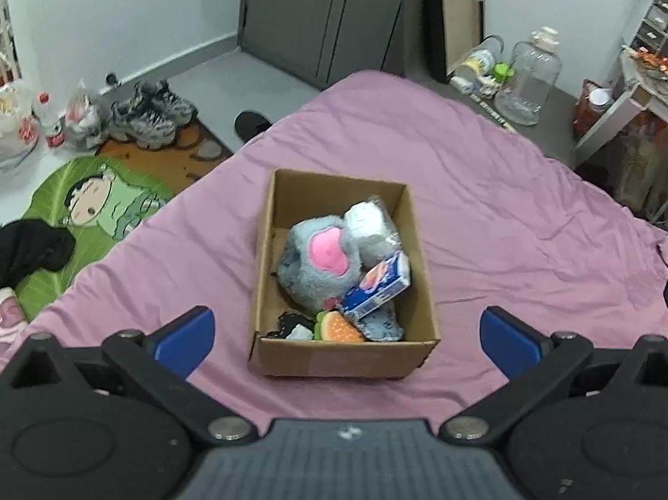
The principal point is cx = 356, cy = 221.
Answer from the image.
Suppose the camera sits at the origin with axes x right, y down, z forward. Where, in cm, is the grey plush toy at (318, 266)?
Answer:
-2.9, 5.2, 38.7
